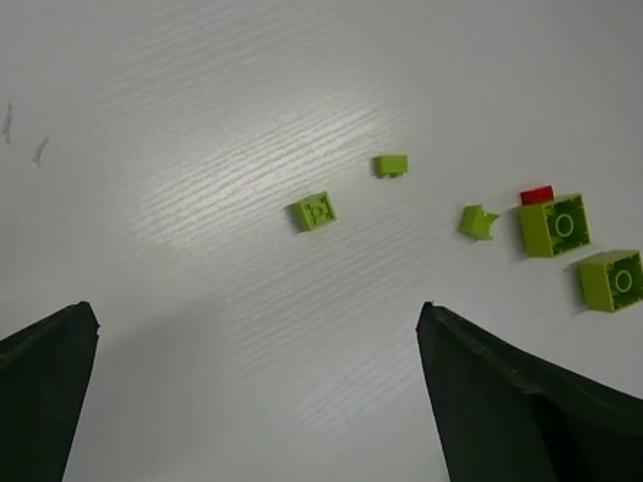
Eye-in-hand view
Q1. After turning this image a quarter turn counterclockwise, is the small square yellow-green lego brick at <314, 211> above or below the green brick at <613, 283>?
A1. below

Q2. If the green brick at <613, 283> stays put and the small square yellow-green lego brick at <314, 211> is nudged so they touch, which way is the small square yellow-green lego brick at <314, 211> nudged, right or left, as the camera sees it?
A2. right

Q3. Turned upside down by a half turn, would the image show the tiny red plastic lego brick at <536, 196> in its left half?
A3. yes

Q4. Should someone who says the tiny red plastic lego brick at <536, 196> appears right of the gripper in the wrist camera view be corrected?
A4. no

